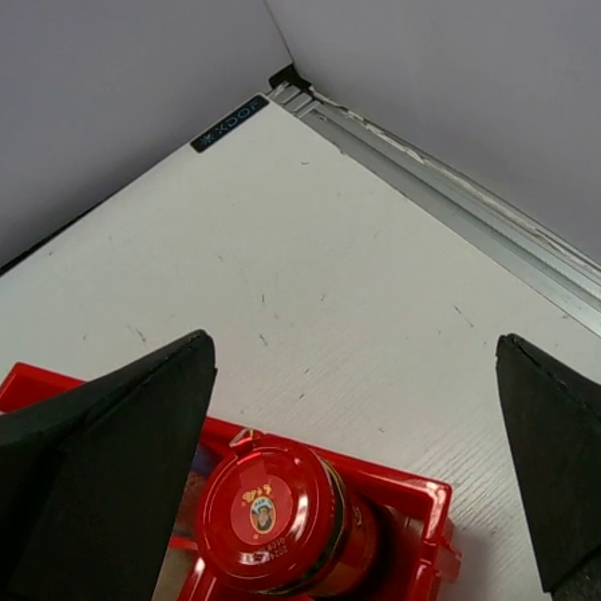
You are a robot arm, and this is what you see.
To get my fingers lined up with the red divided plastic bin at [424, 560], which way and how far do I move sideways? In cm, please. Just the number. Count right as positive.
3.0
L/R offset to the red-lidded jar from the tips? In cm, please. Just the number. Positive means right.
-3.2
